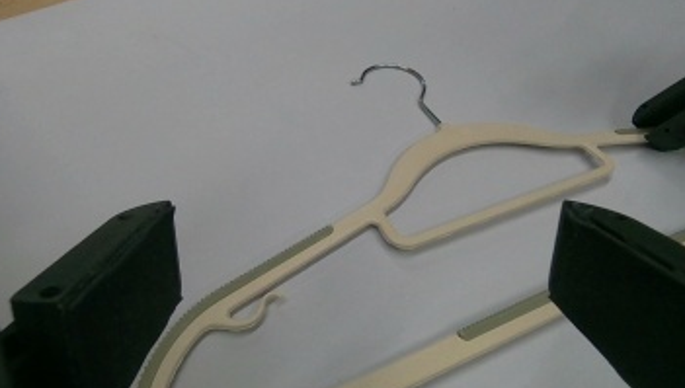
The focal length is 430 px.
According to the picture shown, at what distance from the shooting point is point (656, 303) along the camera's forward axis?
7.1 centimetres

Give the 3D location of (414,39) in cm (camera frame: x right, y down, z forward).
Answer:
(5.8, -12.6, 34.9)

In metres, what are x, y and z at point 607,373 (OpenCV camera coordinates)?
(0.113, 0.077, 0.186)

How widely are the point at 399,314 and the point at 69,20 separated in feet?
1.139

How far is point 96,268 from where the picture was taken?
66 millimetres

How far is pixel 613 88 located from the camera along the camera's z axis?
323 mm

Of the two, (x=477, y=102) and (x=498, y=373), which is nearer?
(x=498, y=373)

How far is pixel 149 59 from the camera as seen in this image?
307 millimetres

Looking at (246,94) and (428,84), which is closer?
(246,94)

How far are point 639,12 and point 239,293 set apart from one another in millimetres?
440

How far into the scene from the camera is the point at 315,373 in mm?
175

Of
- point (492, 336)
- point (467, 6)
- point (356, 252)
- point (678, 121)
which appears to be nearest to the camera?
point (492, 336)

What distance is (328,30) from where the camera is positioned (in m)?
0.350

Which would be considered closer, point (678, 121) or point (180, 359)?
point (180, 359)

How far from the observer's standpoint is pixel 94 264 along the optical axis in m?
0.066

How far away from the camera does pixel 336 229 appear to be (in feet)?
0.724

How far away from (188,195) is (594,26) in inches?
14.66

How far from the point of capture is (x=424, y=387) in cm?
17.5

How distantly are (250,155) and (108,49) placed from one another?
16.1 cm

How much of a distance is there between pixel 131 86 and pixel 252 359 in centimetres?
21.1

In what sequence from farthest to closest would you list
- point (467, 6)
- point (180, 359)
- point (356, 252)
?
point (467, 6) → point (356, 252) → point (180, 359)

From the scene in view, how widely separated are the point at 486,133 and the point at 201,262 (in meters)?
0.191

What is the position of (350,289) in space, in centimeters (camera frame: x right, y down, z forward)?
(0.3, 4.5, 20.1)
